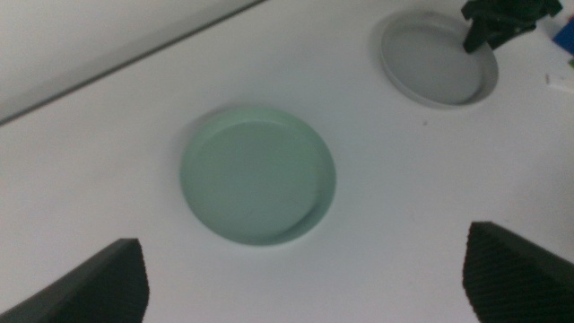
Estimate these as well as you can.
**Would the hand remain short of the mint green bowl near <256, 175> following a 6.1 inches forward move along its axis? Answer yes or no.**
yes

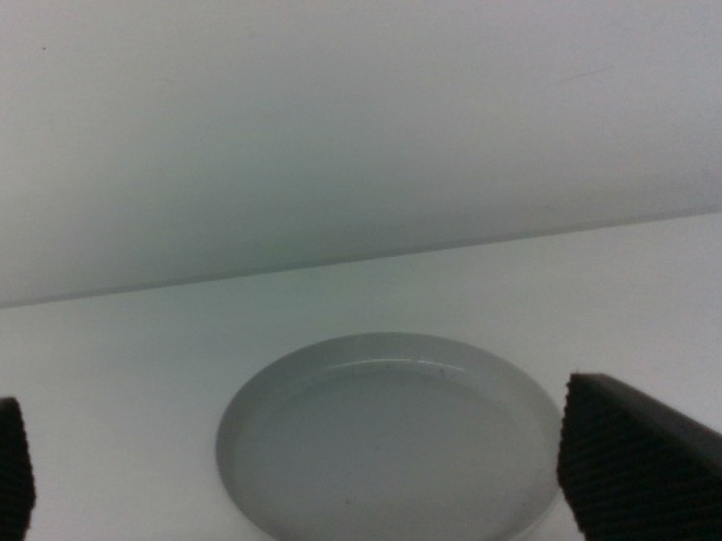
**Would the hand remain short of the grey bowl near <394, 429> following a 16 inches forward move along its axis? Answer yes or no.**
no

